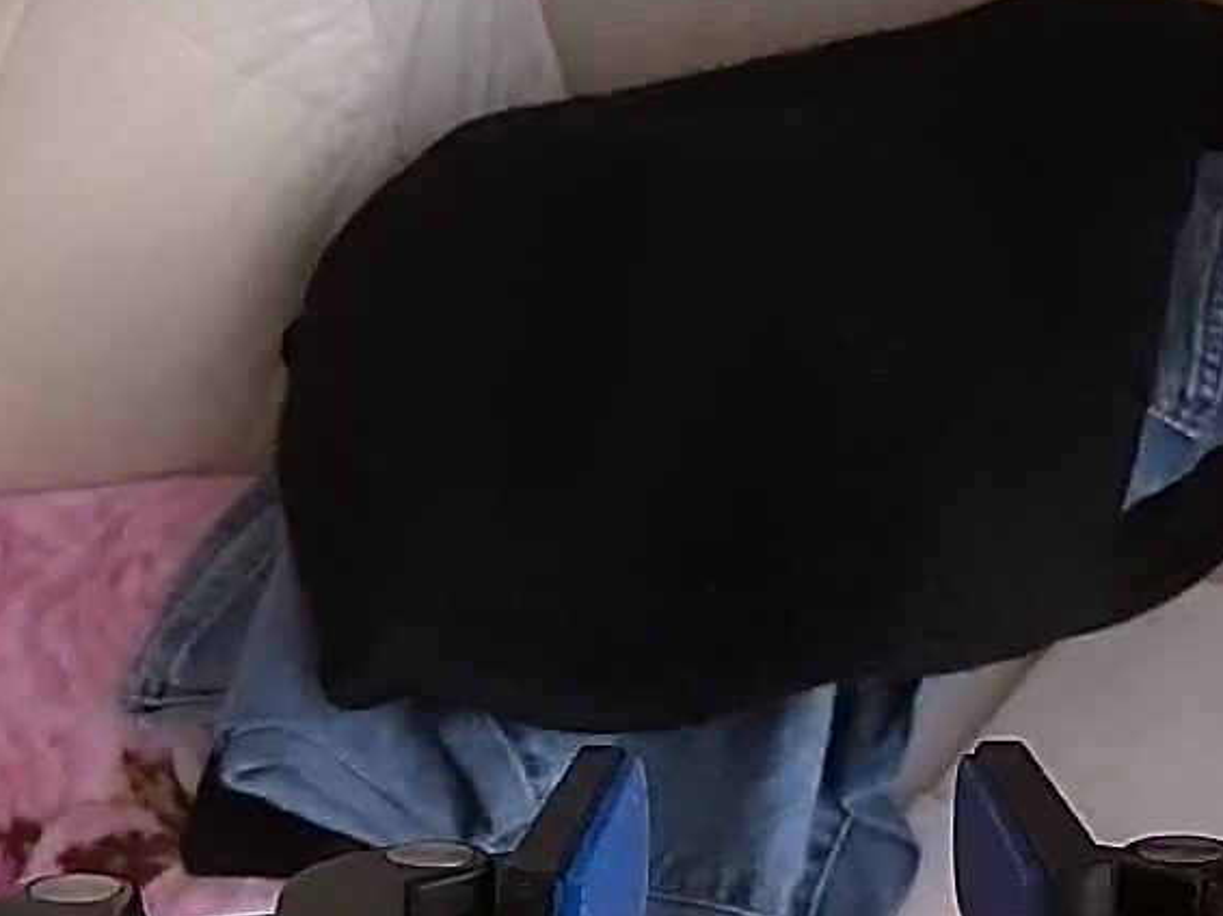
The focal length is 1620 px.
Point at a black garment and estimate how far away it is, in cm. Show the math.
Location: (705, 394)
Opposite edges: (284, 495), (1165, 289)
Apparent size = √((1165 − 284)² + (495 − 289)²) = 905 px
Physical size ≈ 33.5 cm
Distance from the camera = focal length × physical size / apparent size = 1620 × 33.5 / 905 = 60.0 cm
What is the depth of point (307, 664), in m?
0.54
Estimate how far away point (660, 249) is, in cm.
59.2
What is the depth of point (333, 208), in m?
0.69
